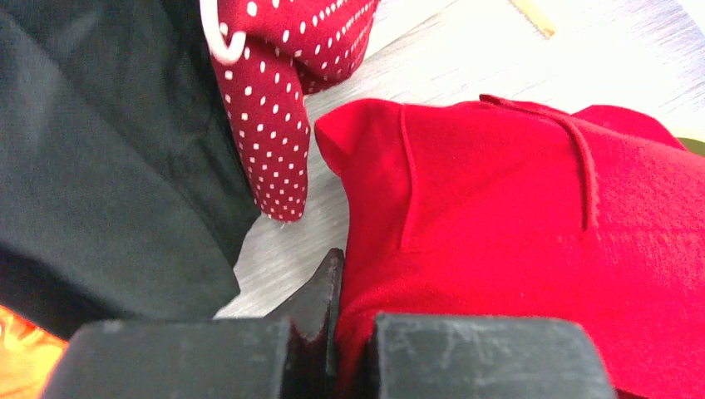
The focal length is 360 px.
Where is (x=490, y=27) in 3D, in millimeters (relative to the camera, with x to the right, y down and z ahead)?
(203, -256, 522)

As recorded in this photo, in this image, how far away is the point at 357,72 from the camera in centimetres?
49.6

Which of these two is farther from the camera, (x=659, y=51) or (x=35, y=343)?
(x=659, y=51)

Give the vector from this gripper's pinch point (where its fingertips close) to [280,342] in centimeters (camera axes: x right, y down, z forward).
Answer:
(-0.4, -0.5, -11.7)

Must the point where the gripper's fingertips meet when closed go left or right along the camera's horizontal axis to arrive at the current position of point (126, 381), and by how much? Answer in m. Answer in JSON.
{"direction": "left", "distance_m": 0.017}

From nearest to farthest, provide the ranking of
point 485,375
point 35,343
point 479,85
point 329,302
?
point 485,375 → point 329,302 → point 35,343 → point 479,85

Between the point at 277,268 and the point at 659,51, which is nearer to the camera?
the point at 277,268

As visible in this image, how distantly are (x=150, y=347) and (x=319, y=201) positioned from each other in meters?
0.42

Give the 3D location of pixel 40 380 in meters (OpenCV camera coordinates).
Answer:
(-0.336, 0.192, 0.383)

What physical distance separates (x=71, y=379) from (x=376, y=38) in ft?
1.73

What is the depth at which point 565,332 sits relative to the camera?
0.109 feet

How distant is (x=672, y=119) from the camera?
0.50 metres

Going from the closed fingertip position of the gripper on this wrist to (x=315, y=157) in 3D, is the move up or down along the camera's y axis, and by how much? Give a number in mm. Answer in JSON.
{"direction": "up", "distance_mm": 75}

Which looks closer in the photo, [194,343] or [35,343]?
[194,343]

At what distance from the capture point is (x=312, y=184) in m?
0.46

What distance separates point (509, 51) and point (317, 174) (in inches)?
12.98

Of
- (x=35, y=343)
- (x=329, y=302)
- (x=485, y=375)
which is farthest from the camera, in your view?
(x=35, y=343)

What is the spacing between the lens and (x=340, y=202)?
45.4 centimetres

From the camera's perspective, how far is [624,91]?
508mm

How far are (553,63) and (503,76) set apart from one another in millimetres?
80

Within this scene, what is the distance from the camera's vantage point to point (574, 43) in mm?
522

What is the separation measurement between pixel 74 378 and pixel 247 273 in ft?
1.37

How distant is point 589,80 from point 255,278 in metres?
0.53

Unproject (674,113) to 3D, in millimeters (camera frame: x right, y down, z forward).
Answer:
(456, -125, 503)

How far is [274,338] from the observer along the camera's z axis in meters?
0.03

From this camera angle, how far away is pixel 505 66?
20.02 inches

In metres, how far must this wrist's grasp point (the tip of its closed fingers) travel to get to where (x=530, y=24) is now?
0.54
